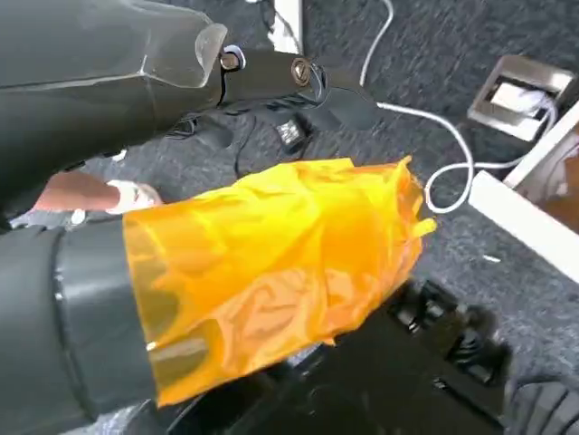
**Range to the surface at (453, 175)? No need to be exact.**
It's 0.63 m away.

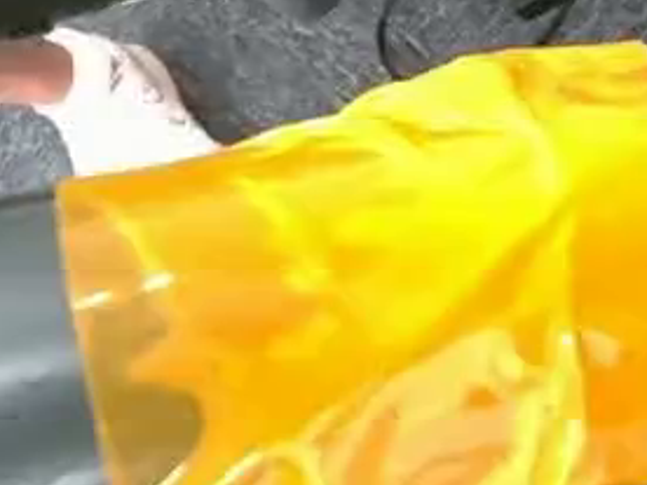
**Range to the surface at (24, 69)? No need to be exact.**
It's 0.79 m away.

